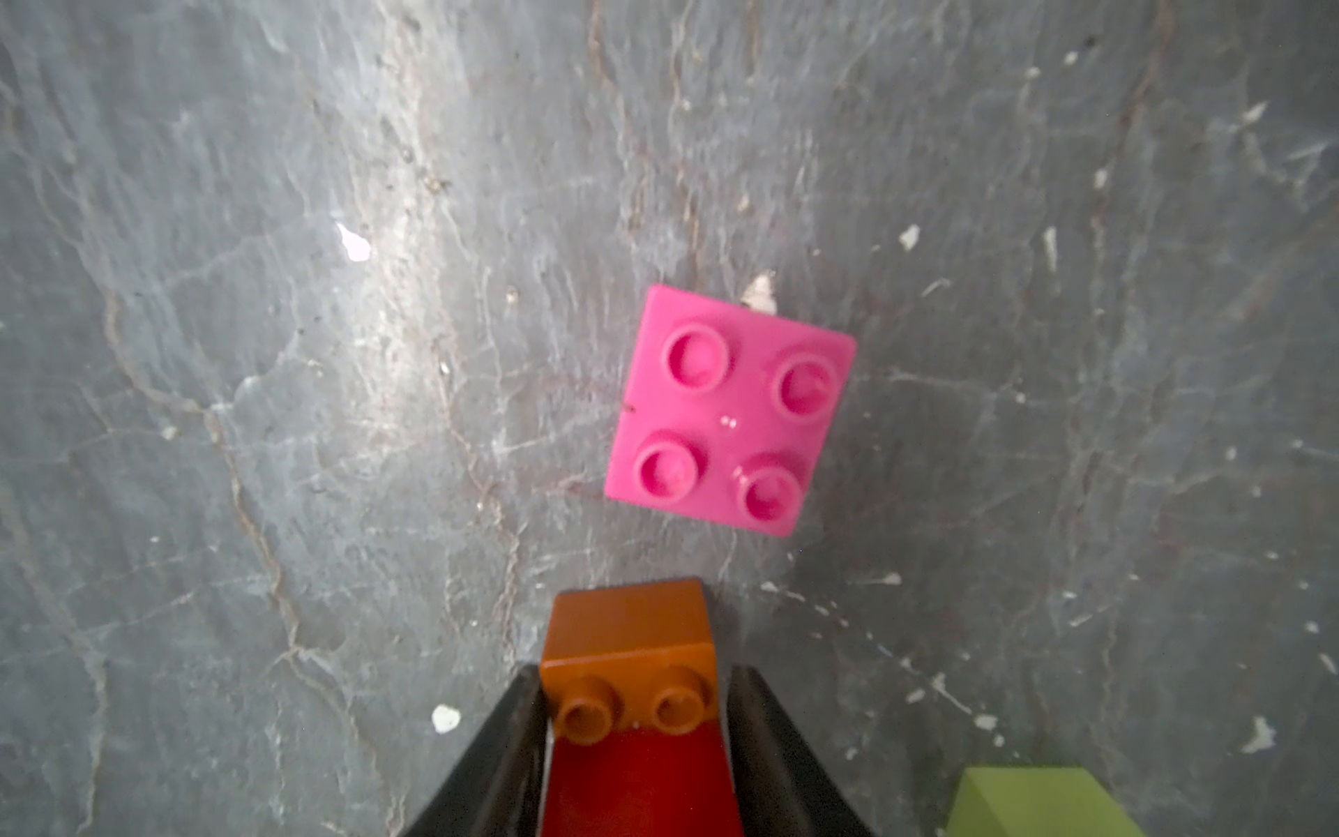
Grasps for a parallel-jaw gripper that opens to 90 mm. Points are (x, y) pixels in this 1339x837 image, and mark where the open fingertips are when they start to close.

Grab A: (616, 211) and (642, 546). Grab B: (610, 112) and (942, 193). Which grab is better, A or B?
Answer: A

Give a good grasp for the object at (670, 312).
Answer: [[562, 358], [852, 435]]

